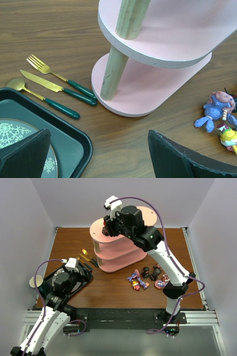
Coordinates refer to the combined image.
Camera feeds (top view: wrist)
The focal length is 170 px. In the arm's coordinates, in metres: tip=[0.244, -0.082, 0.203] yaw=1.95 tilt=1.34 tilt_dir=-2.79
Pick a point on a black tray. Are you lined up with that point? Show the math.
Black tray: pixel (80, 143)
Spot straight below the gripper: (90, 166)
Error right in the image: about -0.022 m
Error up in the image: about 0.044 m
Image right, in the arm's axes = (cos(yaw), sin(yaw)) = (cos(1.95), sin(1.95)) = (-0.370, 0.929)
Image up, in the arm's axes = (-sin(yaw), cos(yaw)) = (-0.929, -0.370)
Move = error right * image right + error up * image up = -0.022 * (-0.370, 0.929) + 0.044 * (-0.929, -0.370) = (-0.033, -0.037) m
Goal = tip + move = (0.244, -0.082) + (-0.033, -0.037) = (0.211, -0.119) m
Distance to move = sqrt((-0.033)^2 + (-0.037)^2) = 0.050 m
Lined up (within 0.02 m)? 0.050 >= 0.02, so no
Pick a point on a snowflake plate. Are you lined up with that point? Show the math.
Snowflake plate: pixel (6, 134)
Spot straight below the gripper: (90, 166)
Error right in the image: about -0.156 m
Error up in the image: about 0.051 m
Image right, in the arm's axes = (cos(yaw), sin(yaw)) = (cos(1.95), sin(1.95)) = (-0.370, 0.929)
Image up, in the arm's axes = (-sin(yaw), cos(yaw)) = (-0.929, -0.370)
Move = error right * image right + error up * image up = -0.156 * (-0.370, 0.929) + 0.051 * (-0.929, -0.370) = (0.010, -0.164) m
Goal = tip + move = (0.244, -0.082) + (0.010, -0.164) = (0.254, -0.246) m
Distance to move = sqrt(0.010^2 + (-0.164)^2) = 0.164 m
Lined up (within 0.02 m)? 0.164 >= 0.02, so no
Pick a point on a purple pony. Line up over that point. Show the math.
Purple pony: pixel (215, 110)
Spot straight below the gripper: (90, 166)
Error right in the image: about 0.278 m
Error up in the image: about 0.121 m
Image right, in the arm's axes = (cos(yaw), sin(yaw)) = (cos(1.95), sin(1.95)) = (-0.370, 0.929)
Image up, in the arm's axes = (-sin(yaw), cos(yaw)) = (-0.929, -0.370)
Move = error right * image right + error up * image up = 0.278 * (-0.370, 0.929) + 0.121 * (-0.929, -0.370) = (-0.215, 0.213) m
Goal = tip + move = (0.244, -0.082) + (-0.215, 0.213) = (0.029, 0.131) m
Distance to move = sqrt((-0.215)^2 + 0.213^2) = 0.303 m
Already lined up (within 0.02 m)? 0.303 >= 0.02, so no
